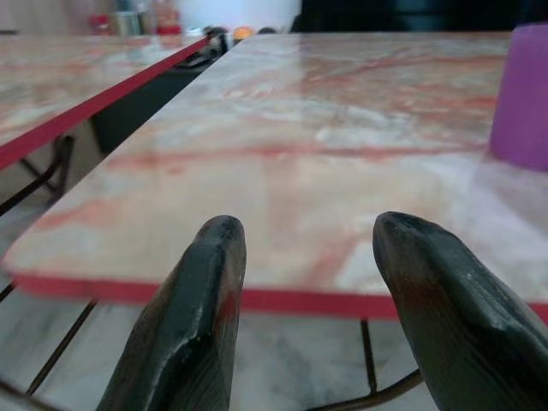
1. In this picture, how far from the camera is the spot at pixel (44,217), in metres? Digits only.
0.200
2. From the viewpoint of this shot, is the spot at pixel (434,255) under 0.16 m away?
yes
3. The spot at pixel (64,290) to the spot at pixel (42,397), how far, in metres? Digits only.
0.906
4. Find the distance between the spot at pixel (64,290) and the camera. Report lengths in metres. Digits only.
0.166
5. The spot at pixel (196,179) from the spot at pixel (260,155), distance, in metres? Digits only.
0.054
6. Report the depth value at the spot at pixel (59,217). Report lengths in metres. Digits only.
0.200
